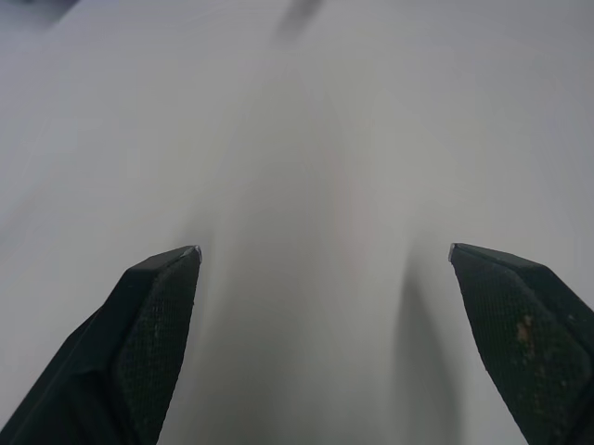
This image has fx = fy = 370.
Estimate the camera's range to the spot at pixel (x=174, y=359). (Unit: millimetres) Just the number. 79
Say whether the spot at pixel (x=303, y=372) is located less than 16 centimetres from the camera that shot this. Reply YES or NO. YES.
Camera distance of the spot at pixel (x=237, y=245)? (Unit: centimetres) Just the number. 13.1
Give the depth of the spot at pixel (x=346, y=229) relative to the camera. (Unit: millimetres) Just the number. 135
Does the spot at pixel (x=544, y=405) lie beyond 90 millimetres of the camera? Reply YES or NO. NO.
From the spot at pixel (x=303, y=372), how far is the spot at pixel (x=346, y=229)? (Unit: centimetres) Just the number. 5.2
